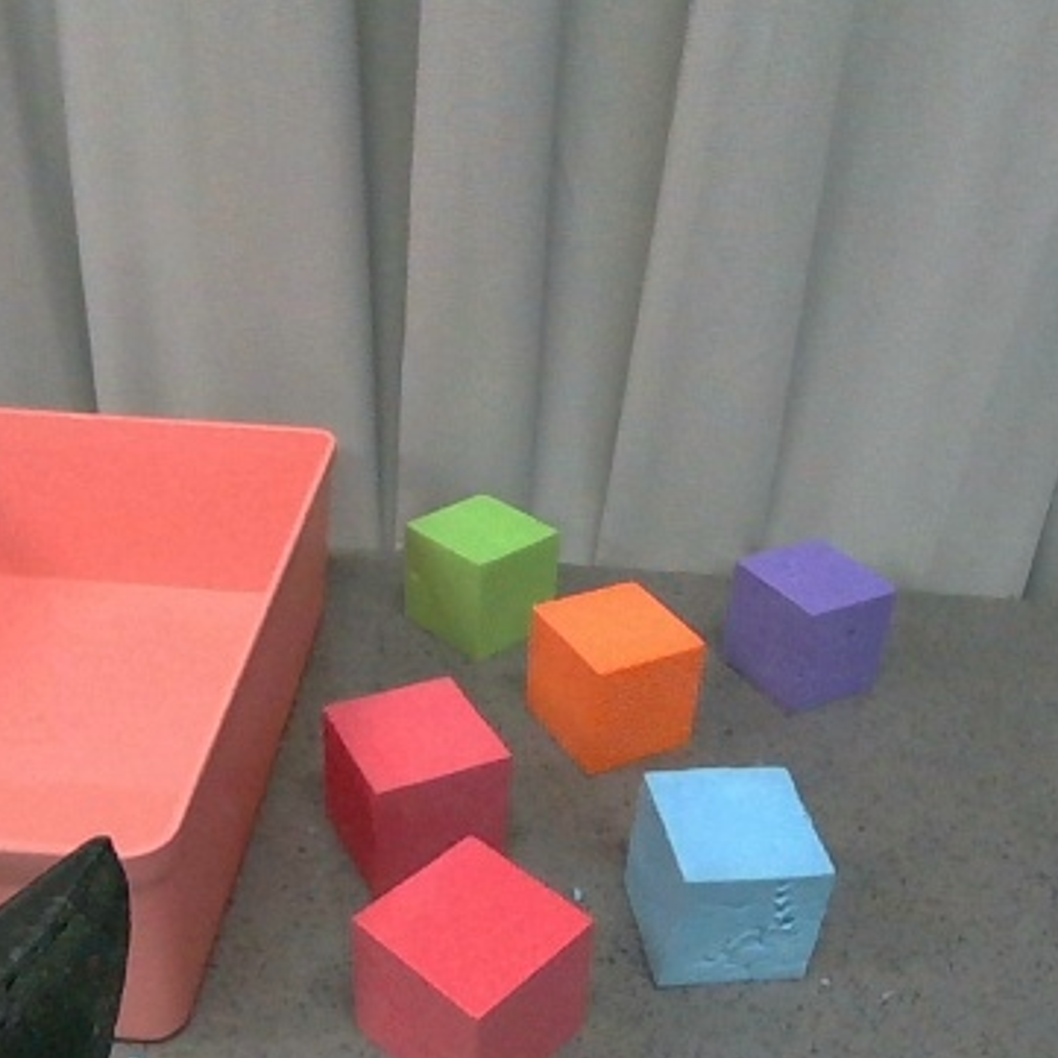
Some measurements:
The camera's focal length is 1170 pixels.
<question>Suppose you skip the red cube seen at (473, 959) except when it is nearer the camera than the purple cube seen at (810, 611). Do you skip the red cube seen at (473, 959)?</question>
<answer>no</answer>
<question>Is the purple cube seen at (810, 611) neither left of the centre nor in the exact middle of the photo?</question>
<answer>yes</answer>
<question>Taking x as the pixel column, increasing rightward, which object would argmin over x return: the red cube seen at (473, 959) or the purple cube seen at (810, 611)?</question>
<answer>the red cube</answer>
